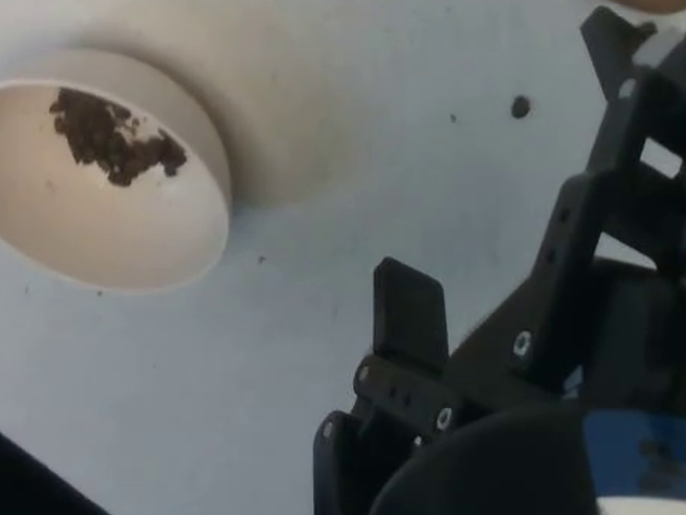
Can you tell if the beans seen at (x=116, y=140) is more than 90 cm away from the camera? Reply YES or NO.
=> NO
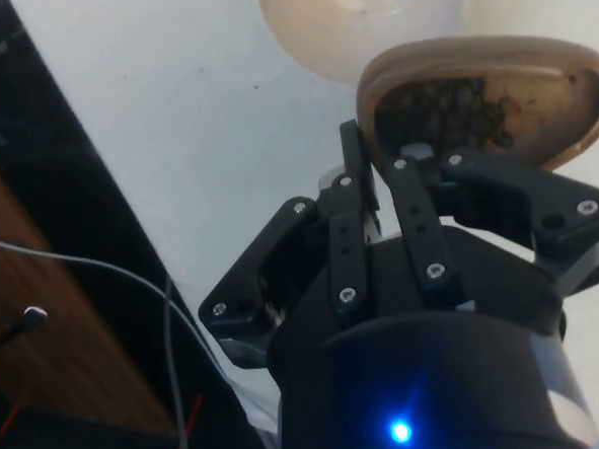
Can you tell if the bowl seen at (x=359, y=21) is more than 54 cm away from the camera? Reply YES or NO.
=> NO
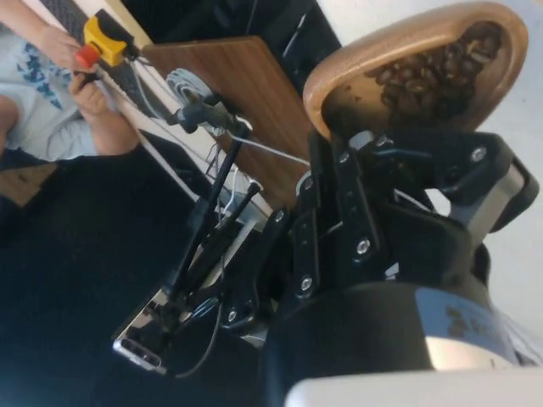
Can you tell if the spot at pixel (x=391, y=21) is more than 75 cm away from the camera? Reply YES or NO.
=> NO
